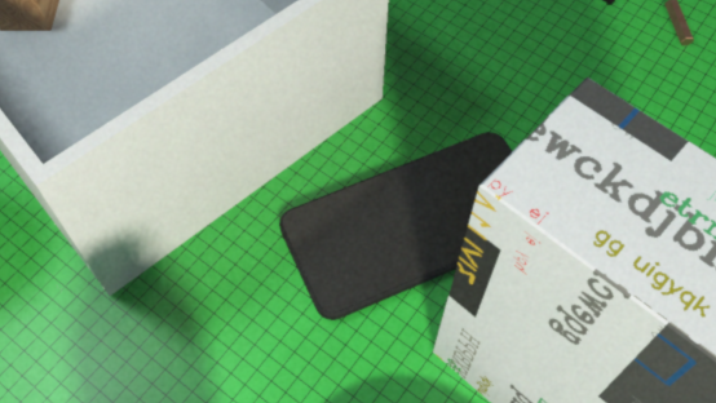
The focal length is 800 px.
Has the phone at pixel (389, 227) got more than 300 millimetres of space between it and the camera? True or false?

True

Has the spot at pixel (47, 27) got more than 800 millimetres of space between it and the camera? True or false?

False

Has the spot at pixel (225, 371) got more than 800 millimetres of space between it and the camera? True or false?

False

